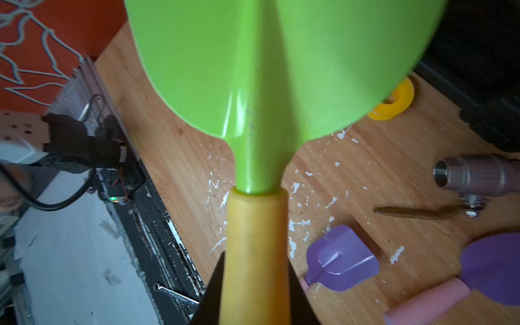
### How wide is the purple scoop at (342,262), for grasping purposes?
99 millimeters

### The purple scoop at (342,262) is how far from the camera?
267 millimeters

